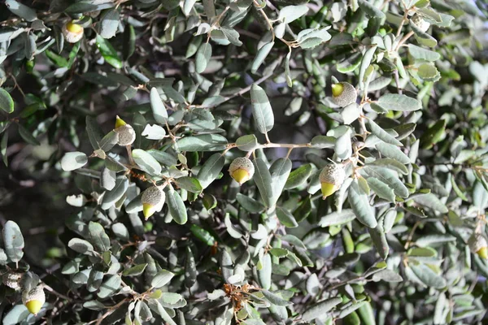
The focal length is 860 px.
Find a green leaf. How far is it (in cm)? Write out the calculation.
Location: (202, 143)
Endpoints: (177, 144), (226, 141)
Size in the image = √((226 - 177)² + (144 - 141)²) = 49 px
Real size ≈ 3.4 cm
Distance from the camera = focal length × real size / size in the image = 860 × 3.4 / 49 = 59.7 cm
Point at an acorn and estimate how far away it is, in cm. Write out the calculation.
Location: (331, 179)
Endpoints: (324, 198), (337, 164)
Size in the image = √((337 - 324)² + (198 - 164)²) = 36 px
Real size ≈ 2.4 cm
Distance from the camera = focal length × real size / size in the image = 860 × 2.4 / 36 = 57.3 cm
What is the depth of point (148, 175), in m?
0.596
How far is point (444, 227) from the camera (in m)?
0.719
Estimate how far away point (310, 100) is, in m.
0.737
